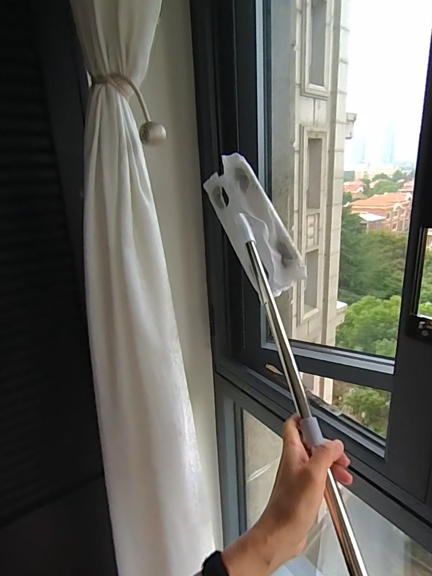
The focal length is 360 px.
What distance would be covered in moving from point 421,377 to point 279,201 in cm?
72.3

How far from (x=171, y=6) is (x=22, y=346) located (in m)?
0.817

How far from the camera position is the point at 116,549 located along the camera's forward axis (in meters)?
0.632

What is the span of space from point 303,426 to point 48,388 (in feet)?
2.161

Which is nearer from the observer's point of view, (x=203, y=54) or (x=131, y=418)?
(x=131, y=418)

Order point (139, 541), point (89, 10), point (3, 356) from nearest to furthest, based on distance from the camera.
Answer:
point (89, 10) < point (139, 541) < point (3, 356)

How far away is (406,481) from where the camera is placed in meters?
0.545

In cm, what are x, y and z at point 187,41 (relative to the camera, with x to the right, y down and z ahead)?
(-6.5, -55.9, 81.3)

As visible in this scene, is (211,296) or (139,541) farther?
(211,296)

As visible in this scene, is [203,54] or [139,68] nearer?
[139,68]

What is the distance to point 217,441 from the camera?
1.099m

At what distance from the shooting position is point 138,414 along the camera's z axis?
535 millimetres

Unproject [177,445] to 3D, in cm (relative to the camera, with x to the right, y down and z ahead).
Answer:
(-6.1, 24.4, 55.6)

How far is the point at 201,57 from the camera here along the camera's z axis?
77.0 cm

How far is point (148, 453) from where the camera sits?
55.0 cm

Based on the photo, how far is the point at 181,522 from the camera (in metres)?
0.593

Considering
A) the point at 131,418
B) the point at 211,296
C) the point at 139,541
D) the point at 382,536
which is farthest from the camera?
the point at 382,536

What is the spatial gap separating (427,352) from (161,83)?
2.364 feet

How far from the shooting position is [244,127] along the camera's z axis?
30.56 inches

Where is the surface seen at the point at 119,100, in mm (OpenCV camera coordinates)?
(-123, -241, 459)

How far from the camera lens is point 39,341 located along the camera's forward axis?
835 mm

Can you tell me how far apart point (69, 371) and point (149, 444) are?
42.3 cm

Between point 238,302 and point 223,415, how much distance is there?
387 mm
